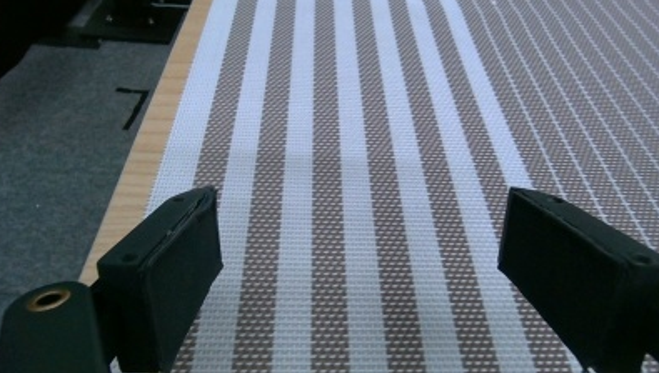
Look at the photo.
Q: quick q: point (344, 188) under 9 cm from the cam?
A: No
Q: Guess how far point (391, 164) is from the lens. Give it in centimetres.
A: 14.9
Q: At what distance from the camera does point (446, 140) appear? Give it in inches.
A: 6.3
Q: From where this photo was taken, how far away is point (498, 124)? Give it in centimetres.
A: 16.7
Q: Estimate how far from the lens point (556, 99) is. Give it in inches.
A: 7.1
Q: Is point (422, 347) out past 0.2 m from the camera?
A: No
